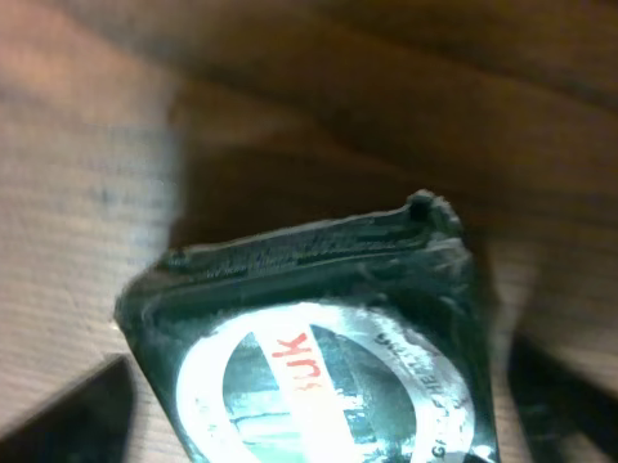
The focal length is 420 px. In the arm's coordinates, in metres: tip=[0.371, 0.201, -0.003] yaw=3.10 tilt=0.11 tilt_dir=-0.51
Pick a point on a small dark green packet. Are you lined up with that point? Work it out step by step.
Small dark green packet: at (303, 329)
Spot straight below the gripper: (308, 382)
Offset right in the picture: about 0.001 m
Offset up in the picture: about 0.028 m
Picture right, in the arm's axes = (cos(yaw), sin(yaw)) = (cos(3.10), sin(3.10)) = (-0.999, 0.042)
Picture up, in the arm's axes = (-sin(yaw), cos(yaw)) = (-0.042, -0.999)
Move = offset right * picture right + offset up * picture up = 0.001 * (-0.999, 0.042) + 0.028 * (-0.042, -0.999) = (-0.002, -0.028) m
Goal = tip + move = (0.371, 0.201) + (-0.002, -0.028) = (0.369, 0.173) m
Length of the move = sqrt((-0.002)^2 + (-0.028)^2) = 0.028 m
Lined up (within 0.02 m)? 0.028 >= 0.02, so no
